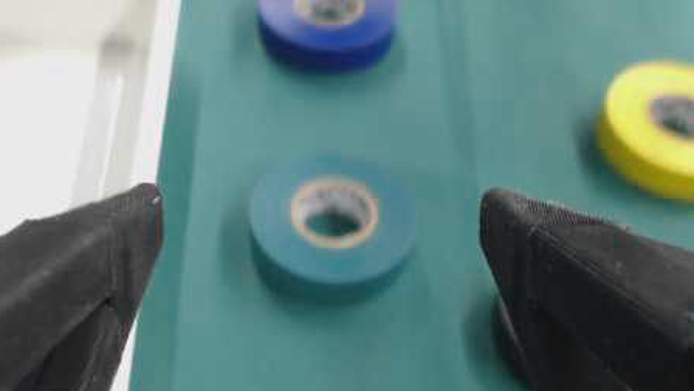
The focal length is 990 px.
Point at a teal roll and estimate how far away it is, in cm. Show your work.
Position in the image: (332, 216)
Edge pixels: (251, 225), (414, 225)
Span in the image = 414 - 251 = 163 px
Actual span ≈ 6.9 cm
Distance = focal length · actual span / span in the image = 990 · 6.9 / 163 = 41.9 cm
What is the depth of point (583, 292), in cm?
12.9
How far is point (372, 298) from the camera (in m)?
0.413
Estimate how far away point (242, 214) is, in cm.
43.8
